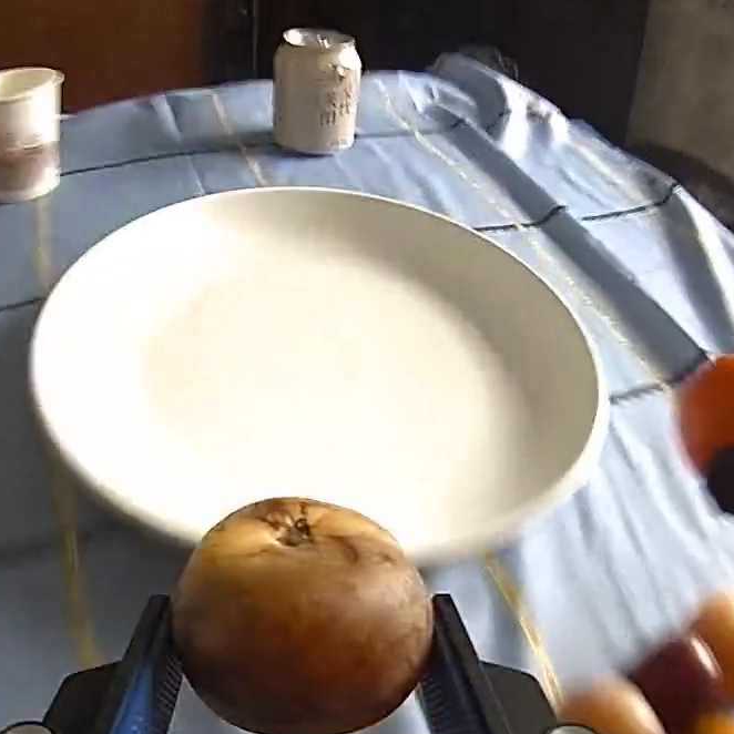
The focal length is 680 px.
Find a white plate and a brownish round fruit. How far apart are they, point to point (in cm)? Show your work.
White plate: at (308, 337), depth ~ 34.1 cm
Brownish round fruit: at (303, 617), depth ~ 9.7 cm
Difference across the image ~ 7.9 cm
Depth difference = 34.1 - 9.7 = 24.4 cm
Total distance = sqrt(difference across the image**2 + depth difference**2) = sqrt(7.9**2 + 24.4**2) = 25.6 cm
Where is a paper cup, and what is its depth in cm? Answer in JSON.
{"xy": [9, 132], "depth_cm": 39.2}
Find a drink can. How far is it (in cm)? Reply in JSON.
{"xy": [316, 88], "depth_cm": 45.4}
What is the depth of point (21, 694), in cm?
21.3
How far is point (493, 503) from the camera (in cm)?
26.0
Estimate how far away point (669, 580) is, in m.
0.261
